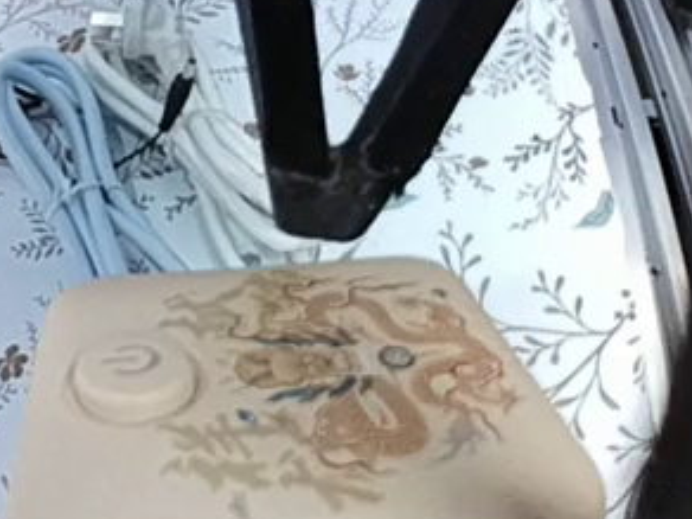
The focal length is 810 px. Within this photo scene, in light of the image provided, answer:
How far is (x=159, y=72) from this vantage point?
368mm

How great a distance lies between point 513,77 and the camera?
0.37 meters

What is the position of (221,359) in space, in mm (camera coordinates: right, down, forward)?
(-13, 11, 84)

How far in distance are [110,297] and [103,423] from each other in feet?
0.08

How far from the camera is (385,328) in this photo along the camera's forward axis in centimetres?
9.0

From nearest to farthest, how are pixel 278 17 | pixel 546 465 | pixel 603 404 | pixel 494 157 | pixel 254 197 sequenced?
1. pixel 546 465
2. pixel 278 17
3. pixel 603 404
4. pixel 254 197
5. pixel 494 157

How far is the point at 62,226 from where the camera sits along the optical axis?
287mm

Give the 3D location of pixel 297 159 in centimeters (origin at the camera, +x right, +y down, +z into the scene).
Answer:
(-0.7, -1.5, 11.8)

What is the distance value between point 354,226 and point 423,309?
0.04 m

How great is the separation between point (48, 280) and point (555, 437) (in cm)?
27.4

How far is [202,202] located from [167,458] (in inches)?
10.11

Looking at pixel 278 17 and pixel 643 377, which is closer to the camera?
pixel 278 17

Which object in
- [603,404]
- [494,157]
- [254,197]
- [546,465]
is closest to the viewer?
[546,465]

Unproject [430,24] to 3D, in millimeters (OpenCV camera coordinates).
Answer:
(13, -37, 122)

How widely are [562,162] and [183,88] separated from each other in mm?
165

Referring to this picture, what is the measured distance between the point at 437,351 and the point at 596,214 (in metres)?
0.26

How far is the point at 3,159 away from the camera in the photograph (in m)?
0.34

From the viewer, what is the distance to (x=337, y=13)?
0.40 m

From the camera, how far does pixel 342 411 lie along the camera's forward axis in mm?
77

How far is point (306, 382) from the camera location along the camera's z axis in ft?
0.27

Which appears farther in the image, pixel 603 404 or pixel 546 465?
pixel 603 404

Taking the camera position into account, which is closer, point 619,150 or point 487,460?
point 487,460

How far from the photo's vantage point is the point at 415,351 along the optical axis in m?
0.09
